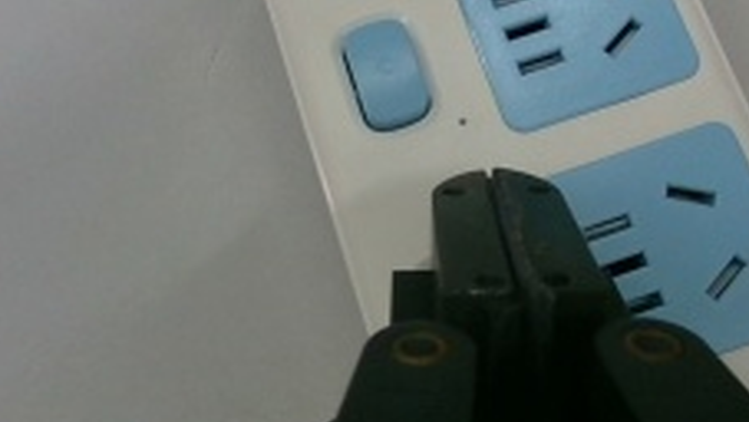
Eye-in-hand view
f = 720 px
A gripper sweeps horizontally across the image from the left edge to the right edge. Which does it pass first, the power strip located at (496, 41) or the small blue switch located at (381, 64)? the small blue switch
If the small blue switch located at (381, 64) slid into the power strip located at (496, 41), which way would the power strip located at (496, 41) get knocked from the camera's view, right or left? right
